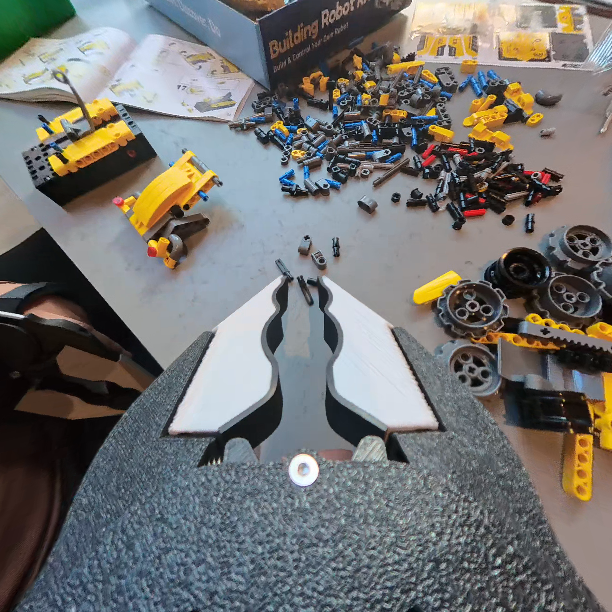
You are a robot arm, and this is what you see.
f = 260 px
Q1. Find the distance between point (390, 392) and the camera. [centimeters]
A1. About 7.3 cm

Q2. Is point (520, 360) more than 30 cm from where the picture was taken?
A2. Nope

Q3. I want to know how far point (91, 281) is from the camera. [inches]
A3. About 8.4 in

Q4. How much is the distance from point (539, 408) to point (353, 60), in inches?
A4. About 14.9 in

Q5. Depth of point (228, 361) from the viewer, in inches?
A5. About 3.2 in

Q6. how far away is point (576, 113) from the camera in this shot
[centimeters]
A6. About 24.1 cm

